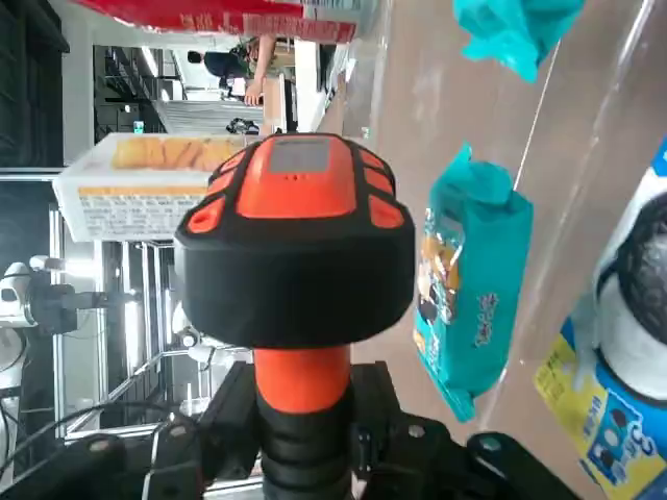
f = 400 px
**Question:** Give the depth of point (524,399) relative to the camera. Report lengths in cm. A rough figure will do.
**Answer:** 23 cm

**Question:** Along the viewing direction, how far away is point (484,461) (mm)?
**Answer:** 92 mm

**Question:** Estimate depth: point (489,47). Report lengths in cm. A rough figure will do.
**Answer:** 16 cm

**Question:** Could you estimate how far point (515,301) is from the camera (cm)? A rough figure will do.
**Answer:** 18 cm

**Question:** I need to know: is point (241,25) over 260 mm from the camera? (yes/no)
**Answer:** No

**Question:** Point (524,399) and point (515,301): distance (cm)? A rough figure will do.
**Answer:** 8 cm

